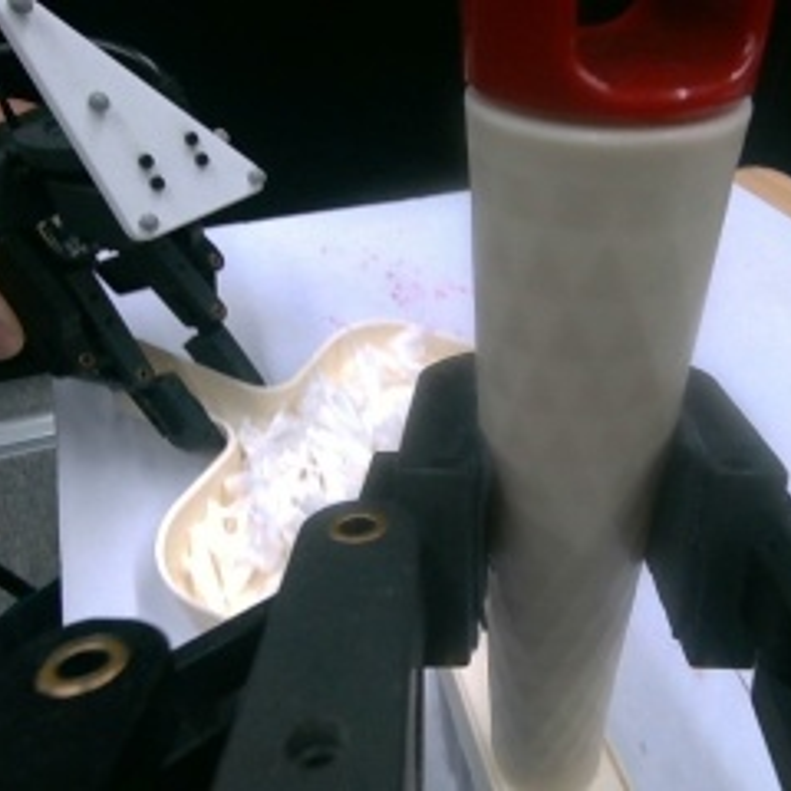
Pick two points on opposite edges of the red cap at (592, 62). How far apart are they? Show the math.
Real size ≈ 2.5 cm
Opposite edges: (466, 62), (759, 62)
Apparent size = 759 - 466 = 293 px
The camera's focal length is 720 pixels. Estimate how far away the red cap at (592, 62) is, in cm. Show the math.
Depth = focal length × real size / apparent size = 720 × 2.5 / 293 = 6.1 cm
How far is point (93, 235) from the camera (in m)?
0.235
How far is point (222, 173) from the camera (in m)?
0.241
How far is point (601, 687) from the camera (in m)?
0.112
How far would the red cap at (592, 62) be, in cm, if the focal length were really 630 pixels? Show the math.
Depth = focal length × real size / apparent size = 630 × 2.5 / 293 = 5.4 cm
